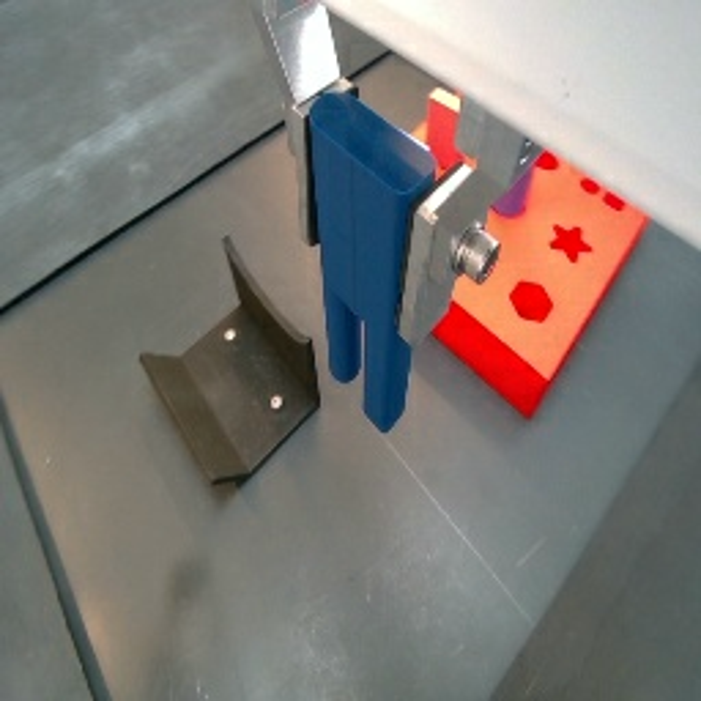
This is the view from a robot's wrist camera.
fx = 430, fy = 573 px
| measured depth of pixel <532, 428> | 36.5 centimeters |
| viewer distance to pixel <442, 598> | 31.0 centimeters |
| front-most of pixel <516, 258>, pixel <455, 639> | Pixel <455, 639> |
| pixel <253, 308> distance from lens | 39.8 centimeters |
| depth order pixel <302, 669> vs pixel <390, 409> - farther | Pixel <302, 669> |
| range pixel <516, 258> to pixel <302, 669> | 30.6 centimeters |
| true distance pixel <455, 639> to pixel <532, 428> | 14.8 centimeters |
